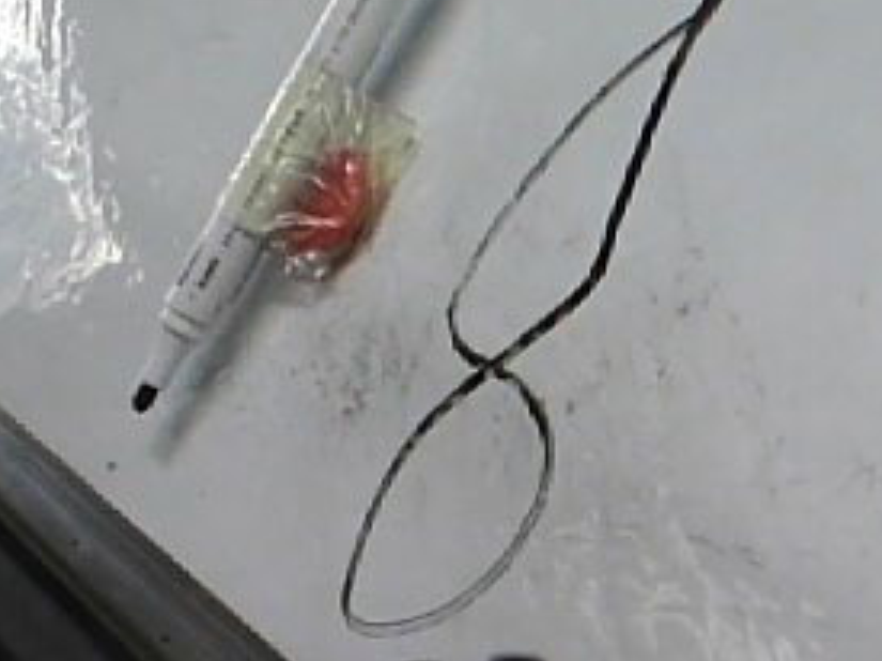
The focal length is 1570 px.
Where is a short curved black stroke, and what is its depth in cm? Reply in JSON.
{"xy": [485, 367], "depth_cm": 33.2}
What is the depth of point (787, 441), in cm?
28.0
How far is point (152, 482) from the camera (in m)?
0.390
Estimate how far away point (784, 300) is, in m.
0.291
